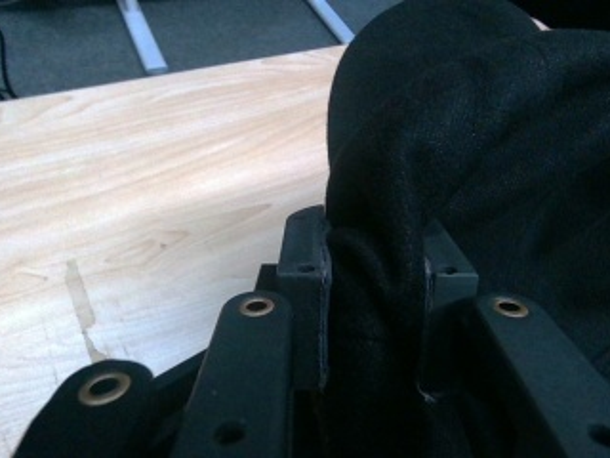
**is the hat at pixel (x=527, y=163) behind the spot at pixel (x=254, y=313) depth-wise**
yes

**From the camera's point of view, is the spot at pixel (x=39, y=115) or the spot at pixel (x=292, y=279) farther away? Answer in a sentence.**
The spot at pixel (x=39, y=115) is further away.

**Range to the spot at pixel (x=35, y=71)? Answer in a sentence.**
It's about 126.9cm away.

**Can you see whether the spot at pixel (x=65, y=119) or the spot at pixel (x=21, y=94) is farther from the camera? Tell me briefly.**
The spot at pixel (x=21, y=94), I'd say.

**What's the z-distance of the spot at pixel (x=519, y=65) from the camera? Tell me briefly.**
Maybe 9.7cm.

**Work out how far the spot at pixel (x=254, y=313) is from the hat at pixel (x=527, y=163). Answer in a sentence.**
They're about 9.0cm apart.

